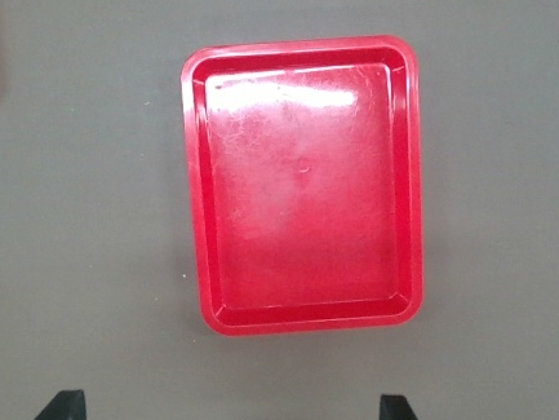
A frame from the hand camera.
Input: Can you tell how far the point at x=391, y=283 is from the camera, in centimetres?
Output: Looks like 61.6 centimetres.
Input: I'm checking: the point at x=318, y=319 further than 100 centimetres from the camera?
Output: nope
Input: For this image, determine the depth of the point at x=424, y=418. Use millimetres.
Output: It's roughly 640 millimetres from the lens.
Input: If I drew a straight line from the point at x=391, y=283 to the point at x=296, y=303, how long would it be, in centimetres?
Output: They're about 12.0 centimetres apart.
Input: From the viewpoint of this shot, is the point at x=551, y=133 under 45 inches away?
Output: yep
